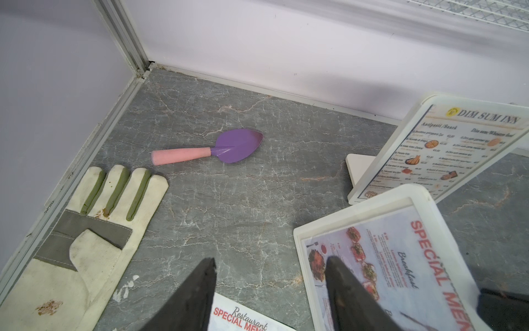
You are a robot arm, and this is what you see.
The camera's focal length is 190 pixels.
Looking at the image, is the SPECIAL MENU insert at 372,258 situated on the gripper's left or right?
right
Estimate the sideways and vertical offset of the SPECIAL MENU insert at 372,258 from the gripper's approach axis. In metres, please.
0.107 to the right; 0.077 down
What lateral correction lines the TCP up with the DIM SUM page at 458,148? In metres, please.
0.273 to the right
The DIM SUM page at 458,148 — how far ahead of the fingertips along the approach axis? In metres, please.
0.182
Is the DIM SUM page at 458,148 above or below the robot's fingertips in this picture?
above
